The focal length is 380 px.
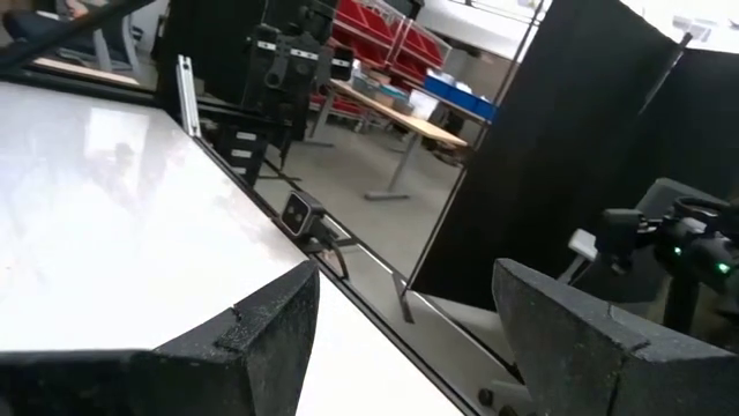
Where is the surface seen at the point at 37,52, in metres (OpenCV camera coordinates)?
(-0.492, -0.233, 0.543)

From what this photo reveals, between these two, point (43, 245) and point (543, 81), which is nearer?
point (43, 245)

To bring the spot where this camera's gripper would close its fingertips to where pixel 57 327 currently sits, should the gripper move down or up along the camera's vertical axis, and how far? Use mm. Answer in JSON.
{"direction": "down", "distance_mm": 56}

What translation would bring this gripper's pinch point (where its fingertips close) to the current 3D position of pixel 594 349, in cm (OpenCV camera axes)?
(2.8, 0.5, -4.5)

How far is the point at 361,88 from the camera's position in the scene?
2657 millimetres

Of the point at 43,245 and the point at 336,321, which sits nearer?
the point at 43,245

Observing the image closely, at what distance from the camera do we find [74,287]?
272 mm

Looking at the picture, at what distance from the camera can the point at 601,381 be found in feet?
0.207

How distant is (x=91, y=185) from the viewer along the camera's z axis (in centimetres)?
39.0

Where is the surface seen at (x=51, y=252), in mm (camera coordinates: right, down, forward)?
(-252, 32, 290)

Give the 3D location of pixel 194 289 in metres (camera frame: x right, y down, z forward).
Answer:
(-0.157, 0.068, 0.326)

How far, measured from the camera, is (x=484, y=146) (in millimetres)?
1072

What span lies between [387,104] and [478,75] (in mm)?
1565

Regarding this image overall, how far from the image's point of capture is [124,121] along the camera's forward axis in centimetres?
57.2

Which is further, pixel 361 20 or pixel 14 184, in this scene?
pixel 361 20

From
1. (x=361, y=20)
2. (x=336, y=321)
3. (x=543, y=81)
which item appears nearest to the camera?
(x=336, y=321)

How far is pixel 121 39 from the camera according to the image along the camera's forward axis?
195.6 centimetres

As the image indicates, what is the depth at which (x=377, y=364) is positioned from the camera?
1.152 ft

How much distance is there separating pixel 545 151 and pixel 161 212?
1.068 metres

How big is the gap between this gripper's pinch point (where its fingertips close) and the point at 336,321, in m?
0.288

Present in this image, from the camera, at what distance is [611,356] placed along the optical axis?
0.198ft

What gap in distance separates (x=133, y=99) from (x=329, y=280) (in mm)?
516

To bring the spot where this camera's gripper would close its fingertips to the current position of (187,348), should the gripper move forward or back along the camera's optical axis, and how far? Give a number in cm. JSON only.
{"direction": "back", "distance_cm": 5.2}

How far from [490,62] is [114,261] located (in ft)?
12.784

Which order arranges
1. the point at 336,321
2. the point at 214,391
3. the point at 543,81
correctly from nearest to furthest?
the point at 214,391 < the point at 336,321 < the point at 543,81

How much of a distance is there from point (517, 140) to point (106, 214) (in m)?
1.028

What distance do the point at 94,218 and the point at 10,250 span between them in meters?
0.074
